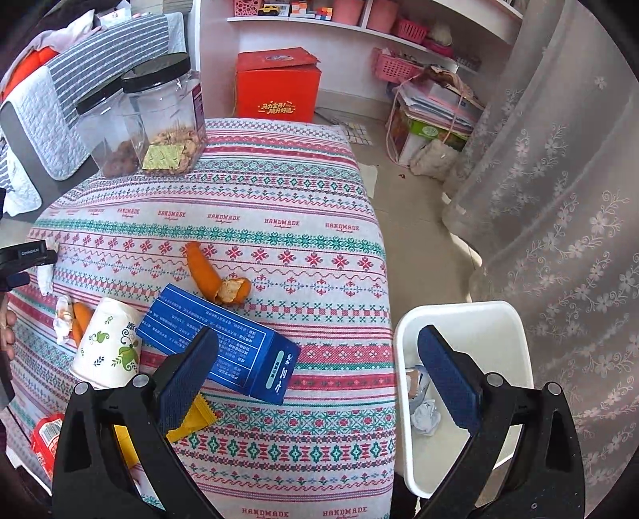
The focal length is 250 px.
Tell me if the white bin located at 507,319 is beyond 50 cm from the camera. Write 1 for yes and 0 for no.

0

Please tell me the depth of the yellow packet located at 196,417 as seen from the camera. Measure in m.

Approximately 0.159 m

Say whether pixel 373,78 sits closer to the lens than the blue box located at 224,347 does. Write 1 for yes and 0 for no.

0

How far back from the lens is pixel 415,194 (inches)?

Approximately 30.0 in

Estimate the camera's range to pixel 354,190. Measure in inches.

Approximately 12.8 in

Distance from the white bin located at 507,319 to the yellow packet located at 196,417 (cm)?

Approximately 40.0 cm

